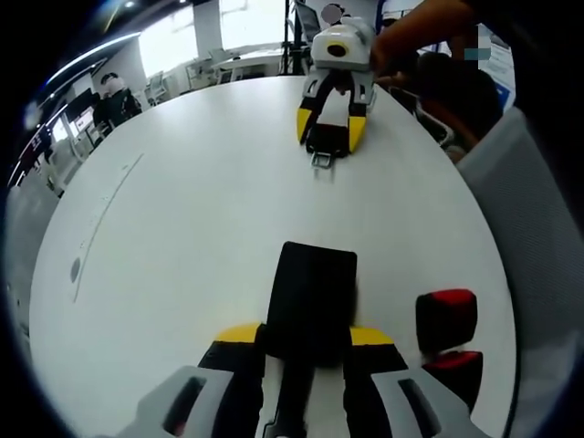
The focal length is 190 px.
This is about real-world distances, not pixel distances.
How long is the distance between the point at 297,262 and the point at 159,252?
0.142m

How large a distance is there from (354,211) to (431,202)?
0.103m

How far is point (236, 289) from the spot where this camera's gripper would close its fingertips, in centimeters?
5.9

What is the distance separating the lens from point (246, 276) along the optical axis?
0.473ft

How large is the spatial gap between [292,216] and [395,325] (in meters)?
0.128

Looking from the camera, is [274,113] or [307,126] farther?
[274,113]

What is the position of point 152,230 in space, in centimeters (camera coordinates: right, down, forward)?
(-16.2, -0.3, 16.6)

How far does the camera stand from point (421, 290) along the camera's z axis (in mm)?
136

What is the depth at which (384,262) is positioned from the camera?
150mm

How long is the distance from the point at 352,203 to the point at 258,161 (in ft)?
0.396

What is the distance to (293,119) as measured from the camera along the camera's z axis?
0.279 m

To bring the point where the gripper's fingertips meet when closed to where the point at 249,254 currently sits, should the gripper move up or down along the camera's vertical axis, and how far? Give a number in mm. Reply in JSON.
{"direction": "up", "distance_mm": 41}

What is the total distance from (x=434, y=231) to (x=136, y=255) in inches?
12.49

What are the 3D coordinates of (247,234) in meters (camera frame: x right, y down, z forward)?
(-0.046, 0.002, 0.164)

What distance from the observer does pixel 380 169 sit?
0.212 meters

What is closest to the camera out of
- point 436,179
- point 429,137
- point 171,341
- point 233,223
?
point 171,341

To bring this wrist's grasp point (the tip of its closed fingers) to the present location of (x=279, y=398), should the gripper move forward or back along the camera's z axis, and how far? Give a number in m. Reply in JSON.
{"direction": "back", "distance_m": 0.022}

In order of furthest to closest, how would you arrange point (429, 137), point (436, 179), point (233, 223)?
point (429, 137), point (436, 179), point (233, 223)

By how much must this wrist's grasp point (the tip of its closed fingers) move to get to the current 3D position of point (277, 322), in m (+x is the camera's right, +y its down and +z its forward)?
(-0.017, -0.007, -0.013)

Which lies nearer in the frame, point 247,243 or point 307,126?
point 247,243

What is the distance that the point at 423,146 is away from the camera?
0.253 m

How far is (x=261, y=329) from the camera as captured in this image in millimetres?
102

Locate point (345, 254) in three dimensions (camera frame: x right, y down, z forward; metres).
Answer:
(0.028, 0.013, 0.120)

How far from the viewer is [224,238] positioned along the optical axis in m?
0.162

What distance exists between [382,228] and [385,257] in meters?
0.030

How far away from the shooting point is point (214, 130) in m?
0.269

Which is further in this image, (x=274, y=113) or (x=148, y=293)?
(x=274, y=113)
